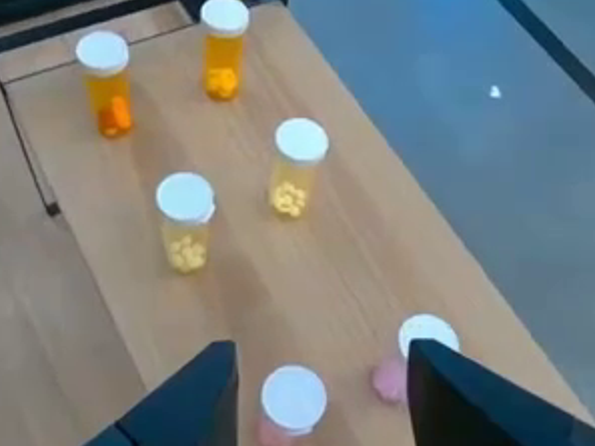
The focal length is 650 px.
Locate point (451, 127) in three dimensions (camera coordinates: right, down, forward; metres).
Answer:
(0.407, -0.252, 1.750)

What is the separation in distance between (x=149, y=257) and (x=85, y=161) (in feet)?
0.243

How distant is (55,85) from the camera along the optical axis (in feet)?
1.309

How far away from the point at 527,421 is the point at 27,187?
1.707 ft

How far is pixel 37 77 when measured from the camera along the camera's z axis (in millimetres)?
400

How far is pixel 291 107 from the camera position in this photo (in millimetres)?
416

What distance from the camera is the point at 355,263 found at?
0.365m

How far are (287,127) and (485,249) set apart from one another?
1.318 meters

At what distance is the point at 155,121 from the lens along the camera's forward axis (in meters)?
0.396

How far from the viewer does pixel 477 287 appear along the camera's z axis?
0.366m

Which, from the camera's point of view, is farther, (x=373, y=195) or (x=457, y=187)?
(x=457, y=187)

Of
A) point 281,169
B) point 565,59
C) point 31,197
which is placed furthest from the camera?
point 565,59

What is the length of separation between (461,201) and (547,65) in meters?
0.587

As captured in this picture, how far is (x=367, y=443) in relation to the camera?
314 millimetres

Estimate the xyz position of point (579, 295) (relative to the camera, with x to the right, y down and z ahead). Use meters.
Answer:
(0.658, 0.170, 1.531)

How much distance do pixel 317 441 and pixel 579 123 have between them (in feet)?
5.678

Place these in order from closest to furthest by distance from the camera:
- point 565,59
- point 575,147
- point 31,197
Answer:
point 31,197 → point 575,147 → point 565,59

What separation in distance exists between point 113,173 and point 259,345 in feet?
0.436

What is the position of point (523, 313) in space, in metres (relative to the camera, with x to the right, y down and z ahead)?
(0.513, 0.206, 1.485)

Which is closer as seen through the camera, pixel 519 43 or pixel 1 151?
pixel 1 151

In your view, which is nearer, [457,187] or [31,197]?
[31,197]

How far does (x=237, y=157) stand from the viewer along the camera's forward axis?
1.284 feet

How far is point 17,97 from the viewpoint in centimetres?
39.0
